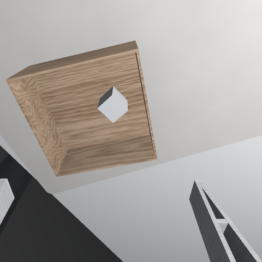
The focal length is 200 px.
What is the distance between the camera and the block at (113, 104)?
approximately 8.7in
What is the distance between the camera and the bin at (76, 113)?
approximately 10.1in
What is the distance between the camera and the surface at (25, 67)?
approximately 9.0in
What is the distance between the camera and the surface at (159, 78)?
approximately 9.5in
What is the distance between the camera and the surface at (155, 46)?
approximately 8.8in
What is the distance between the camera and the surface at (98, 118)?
approximately 10.3in
